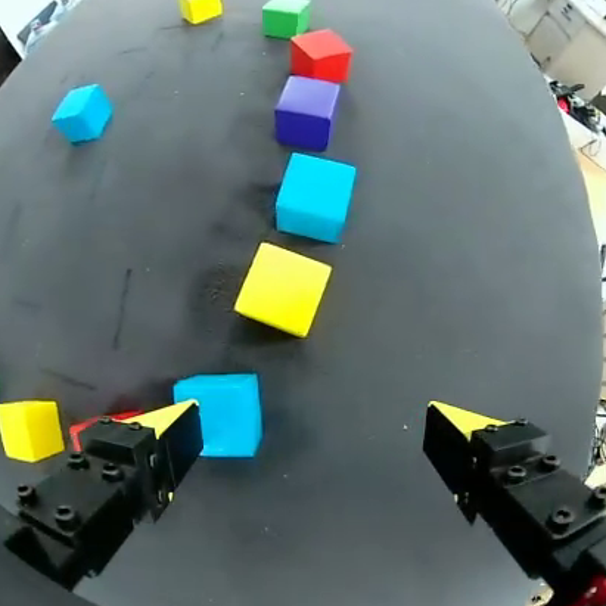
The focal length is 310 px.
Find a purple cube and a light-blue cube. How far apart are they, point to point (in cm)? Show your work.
Purple cube: at (305, 108), depth ≈ 13.8 cm
Light-blue cube: at (313, 204), depth ≈ 12.7 cm
Difference in the image plane ≈ 5.7 cm
Depth difference = 13.8 − 12.7 = 1.1 cm
Distance = √(difference in the image plane² + depth difference²) = √(5.7² + 1.1²) = 5.8 cm
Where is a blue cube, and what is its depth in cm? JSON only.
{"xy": [83, 115], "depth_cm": 13.7}
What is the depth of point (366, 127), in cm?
17.4
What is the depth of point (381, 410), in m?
0.14
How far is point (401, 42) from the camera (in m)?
0.20
